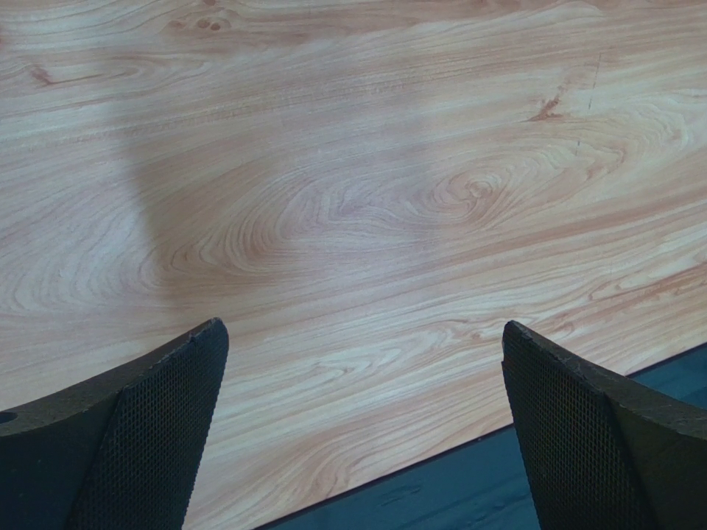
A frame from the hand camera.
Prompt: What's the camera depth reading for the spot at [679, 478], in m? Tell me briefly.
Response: The depth is 0.063m.

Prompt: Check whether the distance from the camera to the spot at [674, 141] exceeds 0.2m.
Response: yep

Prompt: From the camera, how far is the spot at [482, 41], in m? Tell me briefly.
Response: Somewhere near 0.261m.

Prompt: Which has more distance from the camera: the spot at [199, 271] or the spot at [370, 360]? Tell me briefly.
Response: The spot at [370, 360] is further away.

